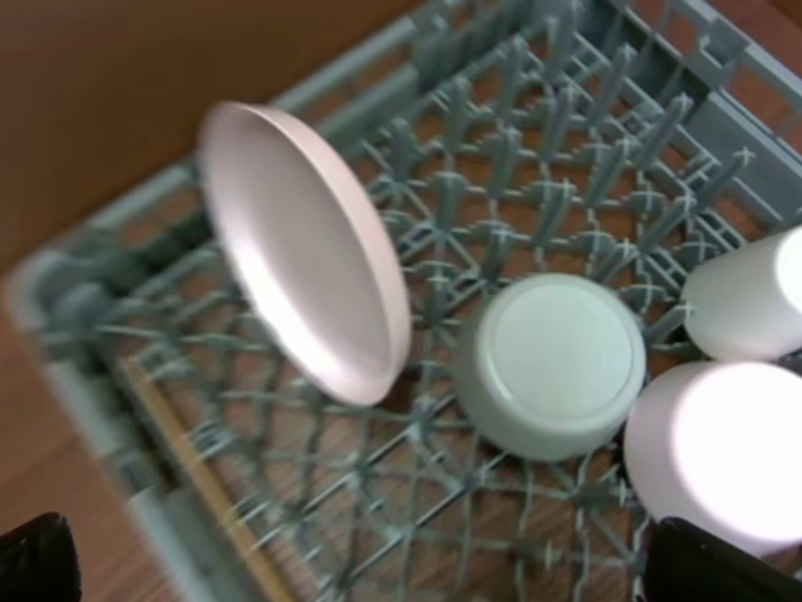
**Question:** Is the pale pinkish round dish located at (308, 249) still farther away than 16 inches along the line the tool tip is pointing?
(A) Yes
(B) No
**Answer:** B

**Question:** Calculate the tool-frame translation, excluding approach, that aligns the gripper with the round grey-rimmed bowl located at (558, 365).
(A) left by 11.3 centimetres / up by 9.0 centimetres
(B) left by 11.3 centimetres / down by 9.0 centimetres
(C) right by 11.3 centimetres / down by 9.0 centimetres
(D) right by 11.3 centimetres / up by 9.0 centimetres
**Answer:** C

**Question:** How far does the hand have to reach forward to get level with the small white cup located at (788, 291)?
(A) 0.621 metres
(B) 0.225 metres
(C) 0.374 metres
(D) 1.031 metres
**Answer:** B

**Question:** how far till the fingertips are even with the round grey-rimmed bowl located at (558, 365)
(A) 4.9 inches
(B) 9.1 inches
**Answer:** B

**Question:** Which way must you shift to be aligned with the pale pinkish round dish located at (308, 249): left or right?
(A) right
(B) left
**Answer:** B

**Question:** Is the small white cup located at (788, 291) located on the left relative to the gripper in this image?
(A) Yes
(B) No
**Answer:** B

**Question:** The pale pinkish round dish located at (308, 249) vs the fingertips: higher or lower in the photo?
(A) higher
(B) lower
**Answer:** A

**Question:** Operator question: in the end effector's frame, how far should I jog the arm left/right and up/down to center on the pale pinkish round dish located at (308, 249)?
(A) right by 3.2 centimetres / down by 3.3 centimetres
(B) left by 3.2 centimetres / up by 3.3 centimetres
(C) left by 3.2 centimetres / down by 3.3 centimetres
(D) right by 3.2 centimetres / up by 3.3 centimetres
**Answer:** C

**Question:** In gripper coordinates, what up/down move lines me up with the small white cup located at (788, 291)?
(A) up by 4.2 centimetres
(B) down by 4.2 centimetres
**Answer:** B

